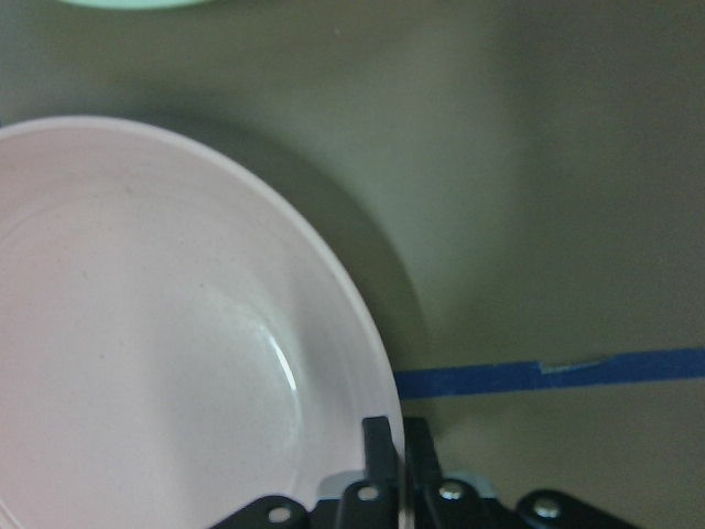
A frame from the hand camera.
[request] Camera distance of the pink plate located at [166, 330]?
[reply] Looks like 7.5 in.
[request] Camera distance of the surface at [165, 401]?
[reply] Looks like 7.7 in.
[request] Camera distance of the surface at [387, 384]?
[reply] Looks like 6.1 in.
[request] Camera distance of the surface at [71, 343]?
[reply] Looks like 7.8 in.
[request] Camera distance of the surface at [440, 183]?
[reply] Looks like 6.6 in.
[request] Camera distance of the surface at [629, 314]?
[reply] Looks like 6.5 in.
